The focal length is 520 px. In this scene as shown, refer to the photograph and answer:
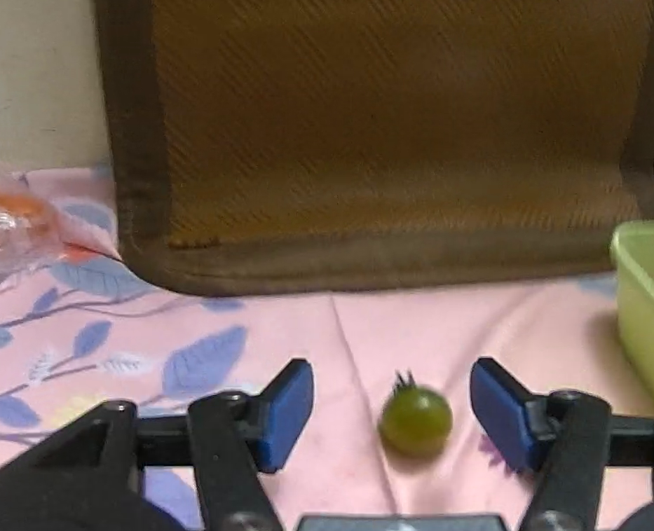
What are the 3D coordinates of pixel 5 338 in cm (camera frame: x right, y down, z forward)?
(-16.0, 3.6, 22.0)

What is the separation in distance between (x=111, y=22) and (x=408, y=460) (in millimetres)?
272

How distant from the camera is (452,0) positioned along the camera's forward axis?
0.268 meters

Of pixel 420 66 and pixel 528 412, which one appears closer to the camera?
pixel 528 412

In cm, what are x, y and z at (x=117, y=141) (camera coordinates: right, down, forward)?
(-13.2, -7.5, 30.0)

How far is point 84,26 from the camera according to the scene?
0.864ft

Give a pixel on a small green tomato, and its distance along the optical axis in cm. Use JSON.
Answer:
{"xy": [413, 419], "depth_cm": 17.8}

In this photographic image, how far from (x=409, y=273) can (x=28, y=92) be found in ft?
0.862

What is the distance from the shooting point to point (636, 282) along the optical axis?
0.211m

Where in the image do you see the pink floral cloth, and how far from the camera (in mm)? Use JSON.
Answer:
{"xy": [36, 363], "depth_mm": 210}

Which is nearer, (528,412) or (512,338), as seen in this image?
(528,412)

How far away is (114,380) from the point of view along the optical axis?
20.8 cm

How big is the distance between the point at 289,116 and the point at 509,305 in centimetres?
16.7

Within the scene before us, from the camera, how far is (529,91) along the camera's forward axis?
0.305m

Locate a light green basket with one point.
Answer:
(640, 258)

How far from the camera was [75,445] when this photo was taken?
8.3cm

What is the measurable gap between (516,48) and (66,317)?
299 millimetres

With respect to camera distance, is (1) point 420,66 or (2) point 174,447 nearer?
(2) point 174,447

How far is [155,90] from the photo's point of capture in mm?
284

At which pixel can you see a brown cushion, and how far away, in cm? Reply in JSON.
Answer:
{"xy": [388, 12], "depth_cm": 26.9}

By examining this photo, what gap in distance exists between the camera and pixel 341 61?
28.4 cm
